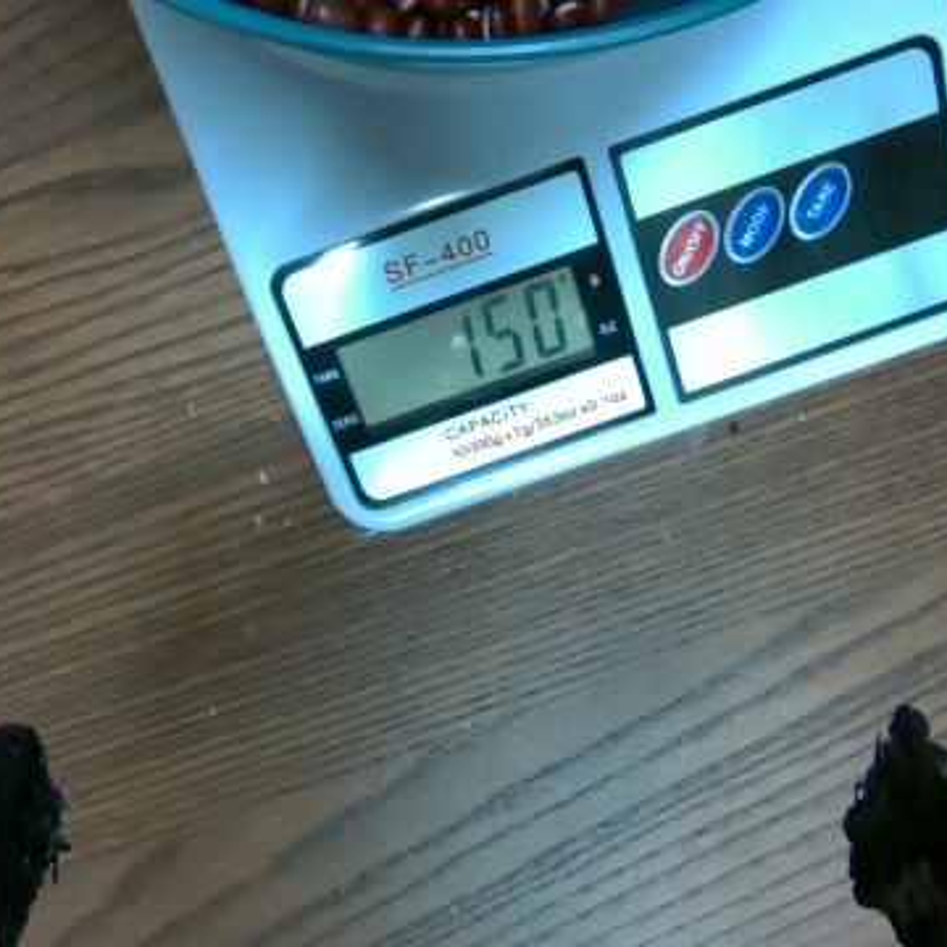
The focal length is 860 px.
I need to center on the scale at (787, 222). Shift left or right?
right
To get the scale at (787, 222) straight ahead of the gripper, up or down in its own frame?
up
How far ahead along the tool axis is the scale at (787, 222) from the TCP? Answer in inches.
4.4
